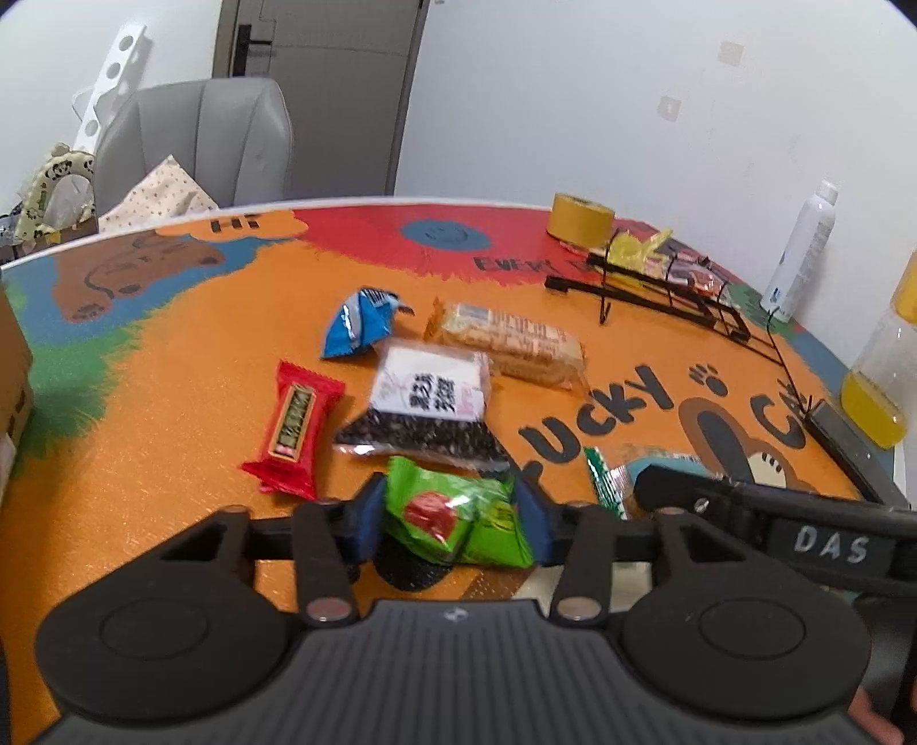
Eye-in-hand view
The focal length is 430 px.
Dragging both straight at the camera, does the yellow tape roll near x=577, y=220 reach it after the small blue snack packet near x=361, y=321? yes
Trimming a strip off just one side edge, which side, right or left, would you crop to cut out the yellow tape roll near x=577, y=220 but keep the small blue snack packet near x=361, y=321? right
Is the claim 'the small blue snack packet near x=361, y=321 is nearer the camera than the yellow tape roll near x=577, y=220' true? yes
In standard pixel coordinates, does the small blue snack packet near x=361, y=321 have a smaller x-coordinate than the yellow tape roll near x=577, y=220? yes
